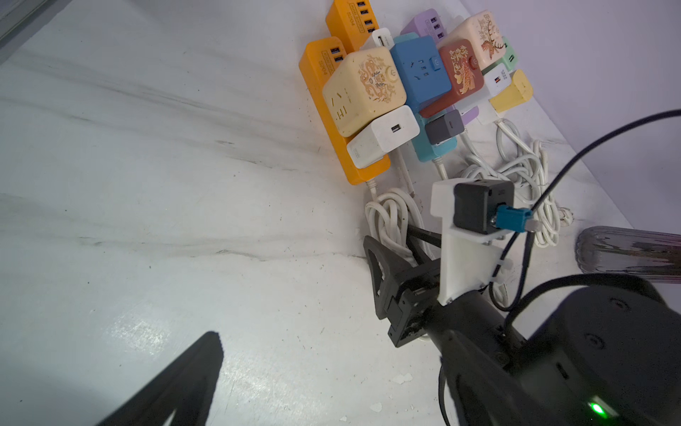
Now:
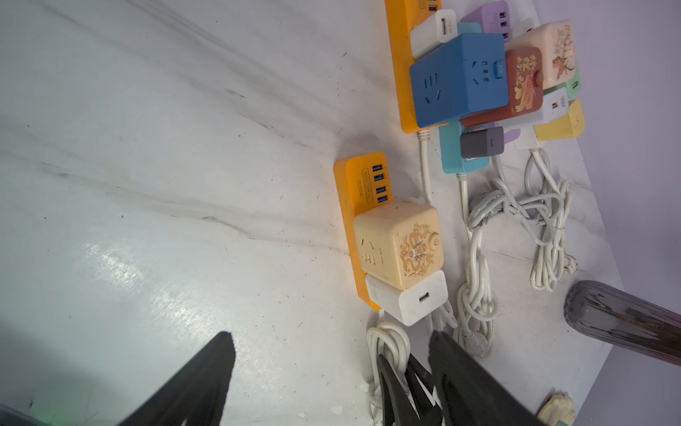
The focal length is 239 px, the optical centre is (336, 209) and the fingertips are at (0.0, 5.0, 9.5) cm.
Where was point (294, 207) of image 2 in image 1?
[293, 224]
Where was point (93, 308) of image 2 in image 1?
[139, 353]
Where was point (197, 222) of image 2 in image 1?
[213, 257]
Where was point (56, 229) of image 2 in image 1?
[98, 290]
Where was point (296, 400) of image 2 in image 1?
[335, 405]
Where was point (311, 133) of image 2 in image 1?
[295, 158]
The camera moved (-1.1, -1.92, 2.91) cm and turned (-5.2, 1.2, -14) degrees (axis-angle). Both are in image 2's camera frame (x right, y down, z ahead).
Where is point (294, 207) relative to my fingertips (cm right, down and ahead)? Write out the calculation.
Match in image 1: (293, 224)
Lens distortion: small
With the camera's turn undone = (293, 224) rotated by (5.2, -1.2, 14) degrees = (288, 191)
Shift in y = 191 − 207 = -16 px
Pixels from centre = 191 − 209 = -18 px
Depth = (focal length × move down − pixels from centre × move ahead) / shift = (239 × (-1.92) − (-18) × 2.91) / (-16) = (-458.88 − (-52.38)) / (-16) = -406.5 / (-16) = 25.4 cm
Right of the camera = (x − centre x) × depth / focal length = (294 − 336) × 25.4 / 239 = -4.5 cm
Down from the camera = (y − centre y) × depth / focal length = (207 − 209) × 25.4 / 239 = -0.2 cm
From the fingertips = (right, down, depth) − fingertips = (-4.5, -0.2, 25.4) − (0.0, 5.0, 9.5) = (-4.5, -5.2, 15.9) cm
Between the fingers? no
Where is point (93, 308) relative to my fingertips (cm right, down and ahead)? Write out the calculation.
Match in image 1: (139, 353)
Lens distortion: small, but non-square pixels can throw off triangulation
Estimated depth ≈ 19.0 cm
Right of the camera ≈ -19.4 cm
Down from the camera ≈ 7.4 cm
From the fingertips = (right, down, depth) − fingertips = (-19.4, 7.4, 19.0) − (0.0, 5.0, 9.5) = (-19.4, 2.4, 9.5) cm
Between the fingers? no
